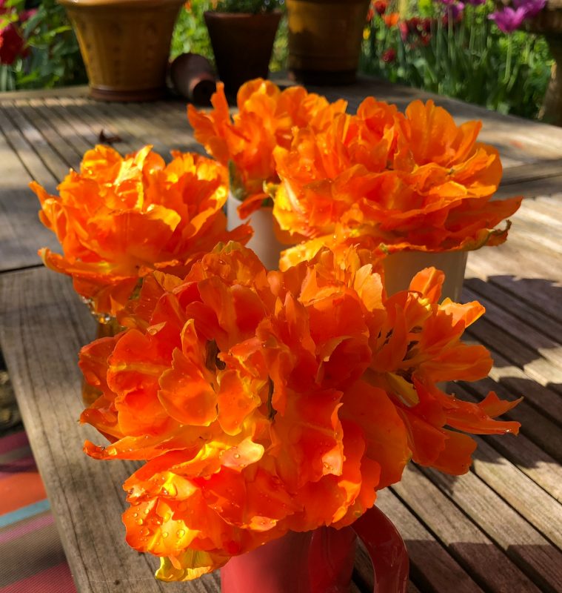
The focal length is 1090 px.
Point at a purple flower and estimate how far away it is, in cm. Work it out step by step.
Location: (509, 18)
Edges: (491, 20), (526, 15)
Size in pixels = √((526 − 491)² + (20 − 15)²) = 35 px
Real size ≈ 7.1 cm
Distance = focal length × real size ÷ size in pixels = 1090 × 7.1 ÷ 35 = 221.1 cm
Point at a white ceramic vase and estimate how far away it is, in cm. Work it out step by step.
Location: (420, 261)
Edges: (384, 269), (463, 271)
Size in pixels = √((463 − 384)² + (271 − 269)²) = 79 px
Real size ≈ 7.4 cm
Distance = focal length × real size ÷ size in pixels = 1090 × 7.4 ÷ 79 = 102.1 cm
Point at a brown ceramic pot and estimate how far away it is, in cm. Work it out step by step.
Location: (241, 45)
Edges: (232, 96), (246, 14)
Size in pixels = √((246 − 232)² + (96 − 14)²) = 83 px
Real size ≈ 15.1 cm
Distance = focal length × real size ÷ size in pixels = 1090 × 15.1 ÷ 83 = 198.3 cm
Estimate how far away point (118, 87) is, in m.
1.900
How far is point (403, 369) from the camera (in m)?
0.877
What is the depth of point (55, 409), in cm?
105.4
